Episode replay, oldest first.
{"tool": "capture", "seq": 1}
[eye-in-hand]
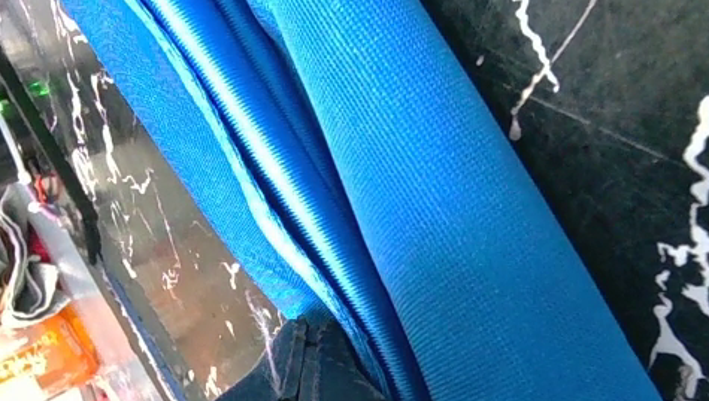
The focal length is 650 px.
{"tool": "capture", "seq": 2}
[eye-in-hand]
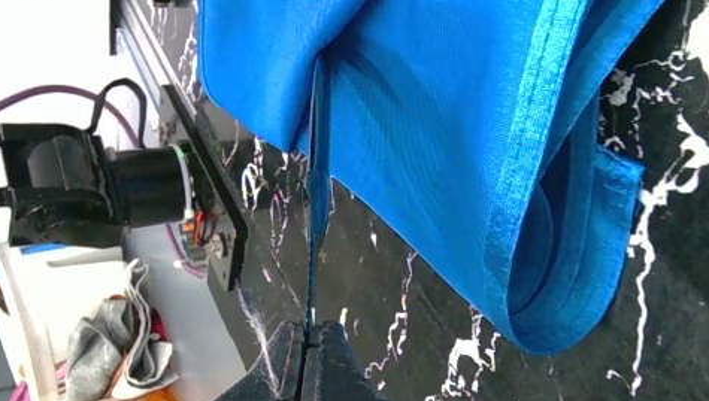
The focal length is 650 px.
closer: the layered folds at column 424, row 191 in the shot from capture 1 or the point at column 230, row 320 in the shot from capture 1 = the layered folds at column 424, row 191 in the shot from capture 1
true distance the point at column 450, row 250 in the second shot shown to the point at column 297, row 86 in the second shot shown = 11.1 centimeters
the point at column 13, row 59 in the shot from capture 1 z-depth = 37.8 centimeters
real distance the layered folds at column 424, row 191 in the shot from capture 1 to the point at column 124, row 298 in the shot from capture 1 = 34.6 centimeters
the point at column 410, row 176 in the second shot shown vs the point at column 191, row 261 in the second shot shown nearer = the point at column 410, row 176 in the second shot shown
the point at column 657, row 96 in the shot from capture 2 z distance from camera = 16.5 centimeters
